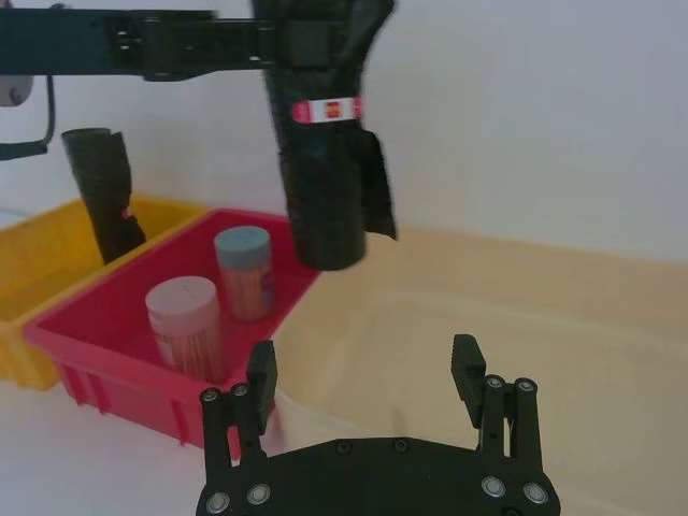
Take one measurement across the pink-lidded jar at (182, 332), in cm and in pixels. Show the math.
Physical size ≈ 4.6 cm
Opposite edges: (154, 336), (220, 327)
Size in pixels = √((220 − 154)² + (336 − 327)²) = 67 px
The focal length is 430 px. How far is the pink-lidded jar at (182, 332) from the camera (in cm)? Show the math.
Depth = focal length × physical size / size in pixels = 430 × 4.6 / 67 = 29.5 cm
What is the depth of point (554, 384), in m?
0.344
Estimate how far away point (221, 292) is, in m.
0.452
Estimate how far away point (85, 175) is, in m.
0.408
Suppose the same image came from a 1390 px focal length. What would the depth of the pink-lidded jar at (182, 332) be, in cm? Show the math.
Depth = focal length × physical size / size in pixels = 1390 × 4.6 / 67 = 95.4 cm
